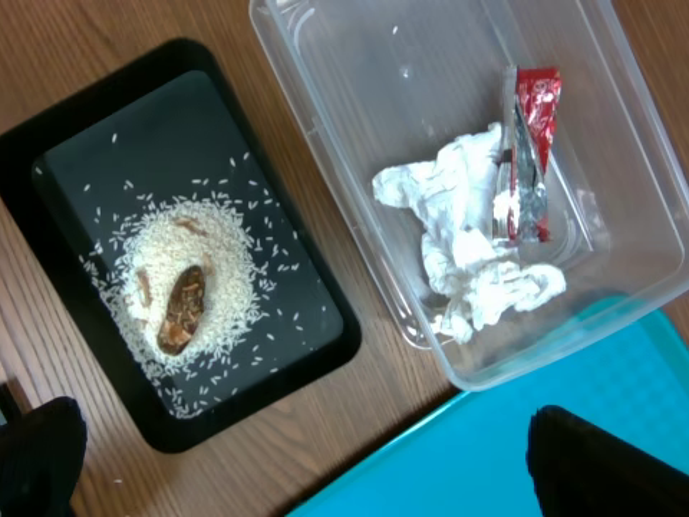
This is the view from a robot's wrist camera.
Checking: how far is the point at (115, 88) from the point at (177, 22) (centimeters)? approximately 7.3 centimeters
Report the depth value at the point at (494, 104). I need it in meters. approximately 0.389 meters
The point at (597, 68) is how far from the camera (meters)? approximately 0.322 meters
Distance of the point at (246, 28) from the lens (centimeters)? approximately 36.3 centimeters
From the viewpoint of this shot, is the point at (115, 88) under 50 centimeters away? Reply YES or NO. YES
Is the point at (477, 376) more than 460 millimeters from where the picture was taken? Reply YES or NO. NO
